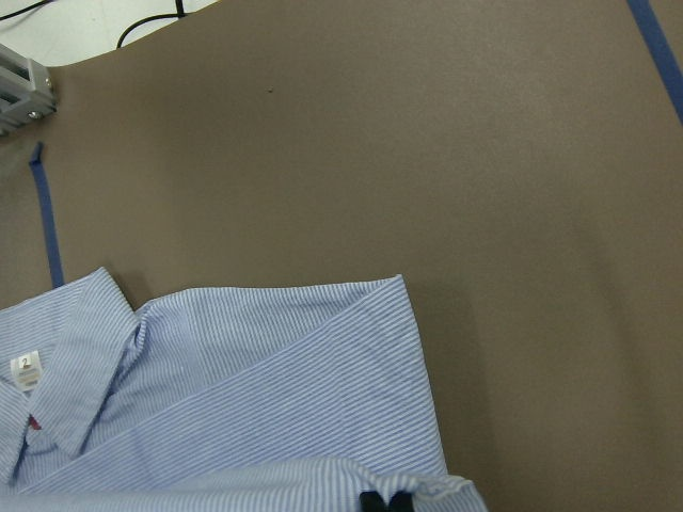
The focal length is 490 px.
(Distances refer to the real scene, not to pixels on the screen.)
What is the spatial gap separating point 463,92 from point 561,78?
0.053 metres

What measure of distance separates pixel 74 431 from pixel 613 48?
1.306 ft

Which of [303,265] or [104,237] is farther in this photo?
[104,237]

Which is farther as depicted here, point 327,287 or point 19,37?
point 19,37

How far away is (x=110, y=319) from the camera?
12.36 inches

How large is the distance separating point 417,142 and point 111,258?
0.216 metres

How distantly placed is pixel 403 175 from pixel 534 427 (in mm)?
154

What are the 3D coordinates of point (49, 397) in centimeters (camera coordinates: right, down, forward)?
(-19.4, 9.5, 32.6)

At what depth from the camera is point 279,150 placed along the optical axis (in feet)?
1.027

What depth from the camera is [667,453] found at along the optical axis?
0.238 meters

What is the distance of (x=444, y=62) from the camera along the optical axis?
0.963 feet

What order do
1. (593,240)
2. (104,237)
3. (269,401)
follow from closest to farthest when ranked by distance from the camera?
(593,240) → (269,401) → (104,237)

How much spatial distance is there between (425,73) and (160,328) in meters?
0.227

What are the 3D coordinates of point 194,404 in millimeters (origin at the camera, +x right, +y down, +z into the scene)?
(-90, 91, 300)

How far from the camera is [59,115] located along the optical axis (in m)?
0.359

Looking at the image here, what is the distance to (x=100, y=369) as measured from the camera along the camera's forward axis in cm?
31.7

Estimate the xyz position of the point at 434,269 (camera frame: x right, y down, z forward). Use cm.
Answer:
(5.2, 0.8, 27.8)

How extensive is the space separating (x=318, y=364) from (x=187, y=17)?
0.835 feet

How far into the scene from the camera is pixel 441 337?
271mm

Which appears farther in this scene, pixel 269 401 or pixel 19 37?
pixel 19 37

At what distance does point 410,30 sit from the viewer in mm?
301

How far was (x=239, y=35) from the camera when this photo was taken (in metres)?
0.331

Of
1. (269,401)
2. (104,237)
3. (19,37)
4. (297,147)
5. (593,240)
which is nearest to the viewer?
(593,240)
